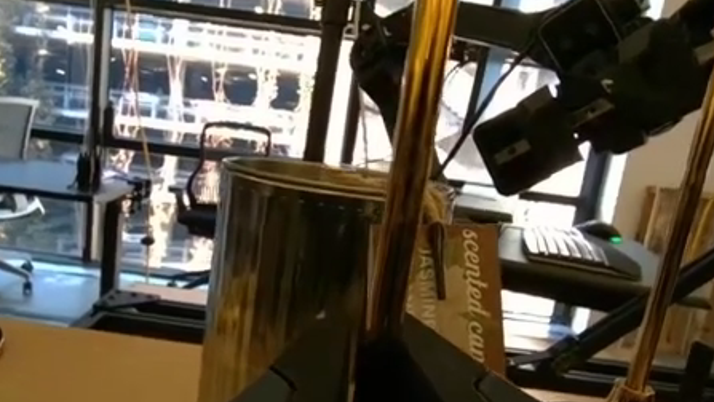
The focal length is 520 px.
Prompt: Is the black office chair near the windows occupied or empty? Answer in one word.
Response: Empty

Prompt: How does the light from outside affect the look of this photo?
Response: Bright light through the windows backlights the scene, leaving parts of the outside washed out and the nearer objects darker.

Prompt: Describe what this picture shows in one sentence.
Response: A shiny metal tin with a scented candle label stands on a tabletop behind a gold rod, with robot arm parts, desks, office chairs and large windows in the background.

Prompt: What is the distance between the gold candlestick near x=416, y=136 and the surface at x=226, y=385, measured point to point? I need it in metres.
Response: 0.109 m.

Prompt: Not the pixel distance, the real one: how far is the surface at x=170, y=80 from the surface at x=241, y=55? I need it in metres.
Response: 0.478 m.

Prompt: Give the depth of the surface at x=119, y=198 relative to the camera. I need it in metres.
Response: 1.856 m.

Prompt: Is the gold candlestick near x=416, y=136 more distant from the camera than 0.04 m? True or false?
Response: True.

